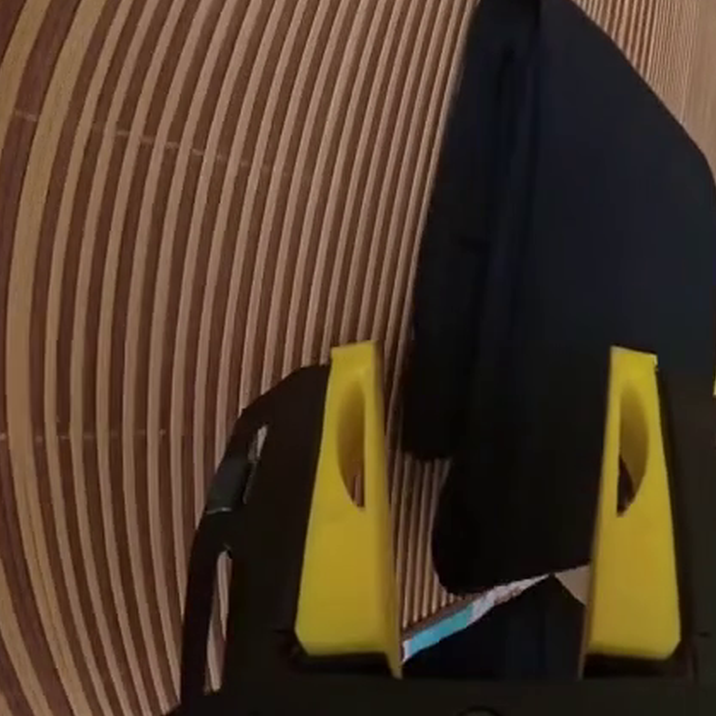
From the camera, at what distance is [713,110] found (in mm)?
529

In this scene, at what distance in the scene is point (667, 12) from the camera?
394mm

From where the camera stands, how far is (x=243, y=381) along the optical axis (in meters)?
0.25

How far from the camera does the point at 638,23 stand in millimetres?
366

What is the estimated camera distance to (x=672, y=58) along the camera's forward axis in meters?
0.42

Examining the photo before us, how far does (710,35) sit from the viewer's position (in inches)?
18.62

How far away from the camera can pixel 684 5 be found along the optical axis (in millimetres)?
412
